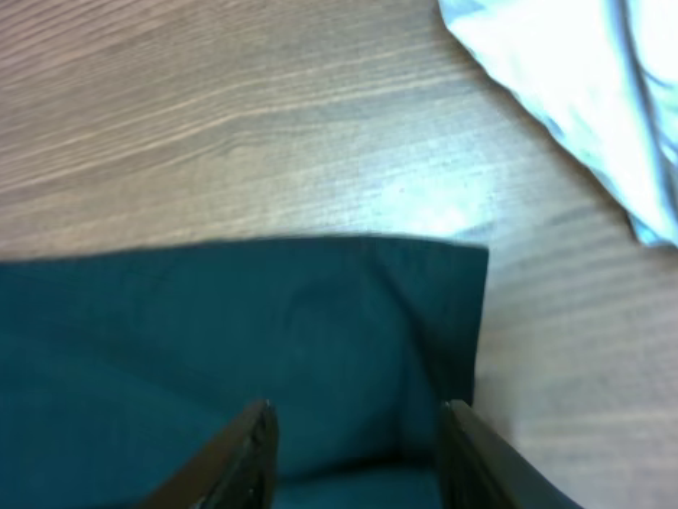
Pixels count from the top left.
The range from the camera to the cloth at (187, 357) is 12.6 inches.
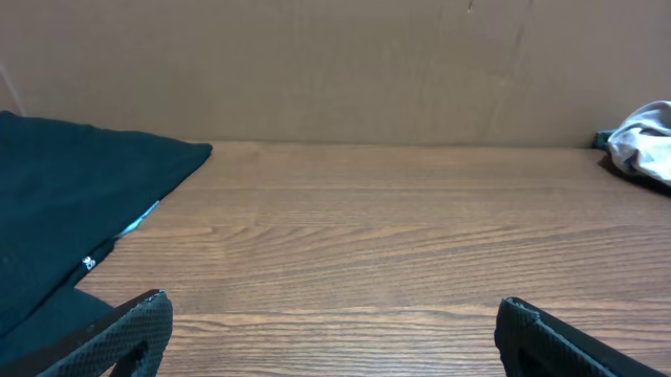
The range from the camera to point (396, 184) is 20.0 inches.
